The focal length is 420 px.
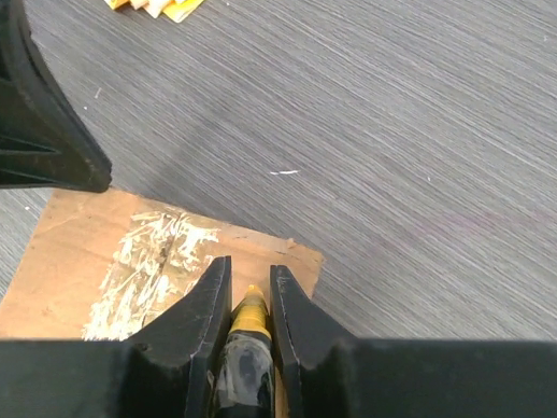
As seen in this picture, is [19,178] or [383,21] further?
[383,21]

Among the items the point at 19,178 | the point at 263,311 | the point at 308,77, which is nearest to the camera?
the point at 263,311

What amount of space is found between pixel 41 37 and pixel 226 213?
0.260 m

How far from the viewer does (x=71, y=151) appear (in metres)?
0.200

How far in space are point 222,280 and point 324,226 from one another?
21.3 cm

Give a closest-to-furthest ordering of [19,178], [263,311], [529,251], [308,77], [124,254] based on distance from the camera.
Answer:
1. [263,311]
2. [19,178]
3. [124,254]
4. [529,251]
5. [308,77]

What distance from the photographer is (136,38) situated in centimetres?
39.0

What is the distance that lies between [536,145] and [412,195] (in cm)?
10.4

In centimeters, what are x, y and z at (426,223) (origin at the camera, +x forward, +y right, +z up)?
(32.3, 11.2, -1.1)

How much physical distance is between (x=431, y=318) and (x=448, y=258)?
0.046m

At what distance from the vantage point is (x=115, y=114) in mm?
369

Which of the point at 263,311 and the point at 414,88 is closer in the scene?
the point at 263,311

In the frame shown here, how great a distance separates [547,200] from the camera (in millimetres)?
322

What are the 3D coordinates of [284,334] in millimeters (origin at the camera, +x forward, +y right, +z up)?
(84, 1, -25)

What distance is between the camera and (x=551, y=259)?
0.310 metres

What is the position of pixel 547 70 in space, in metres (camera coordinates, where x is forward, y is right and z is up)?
(0.353, 0.218, 0.112)

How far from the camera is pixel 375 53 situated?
368 millimetres

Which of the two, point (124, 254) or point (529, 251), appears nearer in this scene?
point (124, 254)

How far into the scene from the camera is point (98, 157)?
0.218m

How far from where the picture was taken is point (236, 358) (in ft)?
0.281

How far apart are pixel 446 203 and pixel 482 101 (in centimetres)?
9.2

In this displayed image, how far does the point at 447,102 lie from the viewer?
1.151ft

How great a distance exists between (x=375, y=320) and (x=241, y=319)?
8.72 inches
